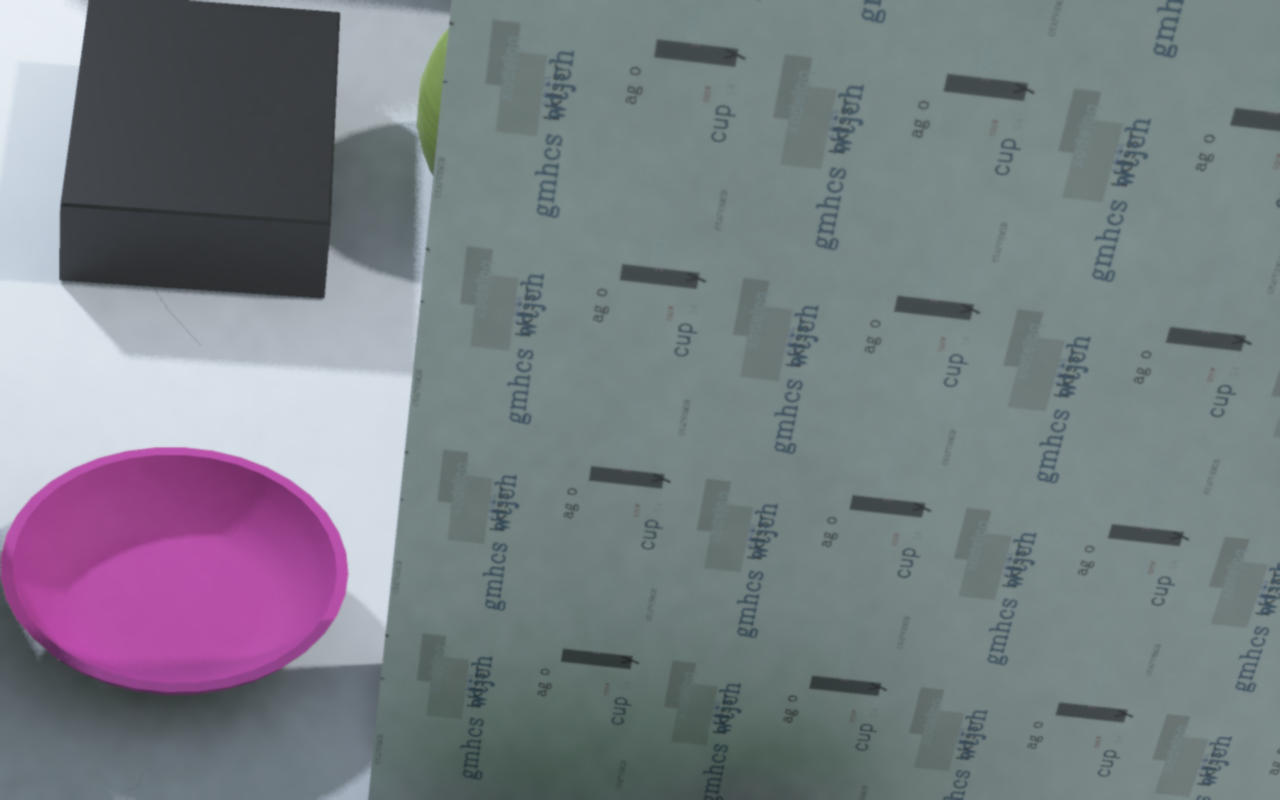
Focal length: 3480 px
the point at (1178, 745) depth estimate ... 81.9 cm
the box at pixel (202, 148) depth value ... 98.5 cm
the bowl at pixel (174, 570) distance to camera ... 89.5 cm
lens-to-point at (195, 131) distance ... 99.0 cm
measured depth of the point at (1053, 764) ... 82.4 cm
estimated 3D distance, the bowl at pixel (174, 570) to the box at pixel (202, 148) ... 14.6 cm
